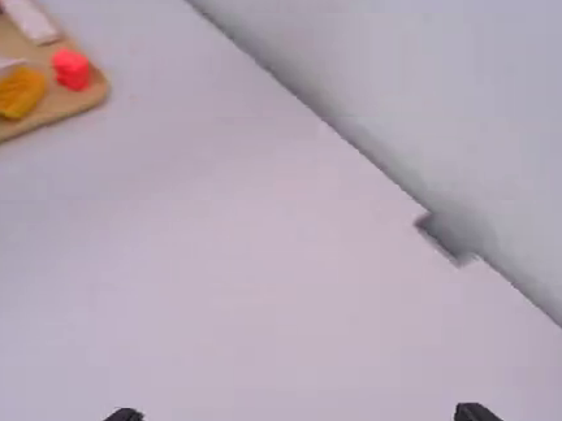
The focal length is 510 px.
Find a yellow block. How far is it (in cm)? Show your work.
Position in the image: (12, 98)
Edge pixels: (3, 78), (29, 112)
Span in the image = √((29 − 3)² + (112 − 78)²) = 43 px
Actual span ≈ 4.4 cm
Depth = focal length × actual span / span in the image = 510 × 4.4 / 43 = 52.2 cm
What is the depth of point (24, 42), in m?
0.592
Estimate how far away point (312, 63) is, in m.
0.610
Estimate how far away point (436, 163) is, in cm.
54.2
